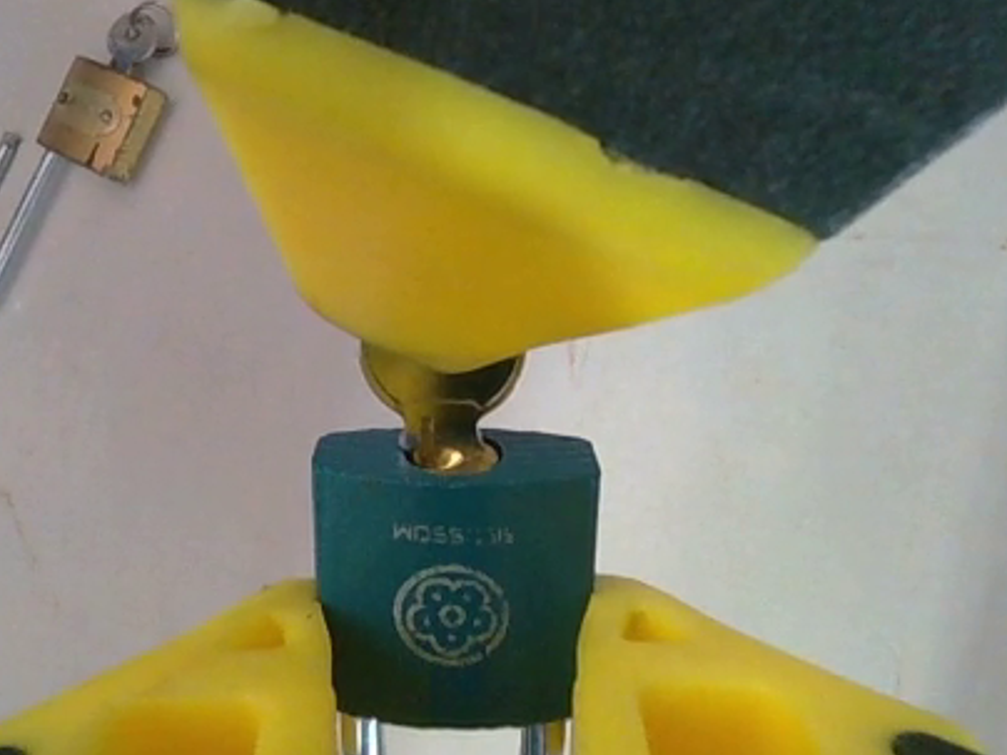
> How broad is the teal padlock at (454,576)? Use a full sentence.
The real-world width of the teal padlock at (454,576) is close to 0.024 m.
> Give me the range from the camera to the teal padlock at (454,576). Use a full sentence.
From where the picture was taken, the teal padlock at (454,576) is about 0.080 m away.
